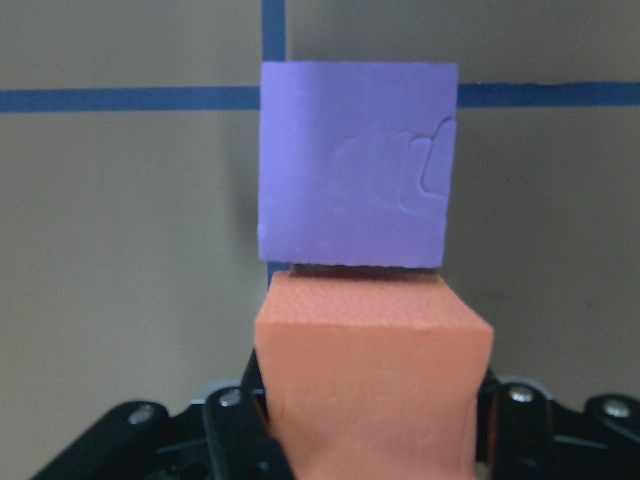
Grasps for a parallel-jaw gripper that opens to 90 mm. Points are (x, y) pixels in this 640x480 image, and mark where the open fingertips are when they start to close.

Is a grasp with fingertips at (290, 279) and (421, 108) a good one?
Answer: No

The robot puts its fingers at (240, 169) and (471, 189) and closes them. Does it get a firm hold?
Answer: Yes

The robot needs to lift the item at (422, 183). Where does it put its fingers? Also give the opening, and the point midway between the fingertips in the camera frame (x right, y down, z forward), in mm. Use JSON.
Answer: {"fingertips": [[244, 162], [469, 166]], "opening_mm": 81, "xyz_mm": [10, -27, 169]}

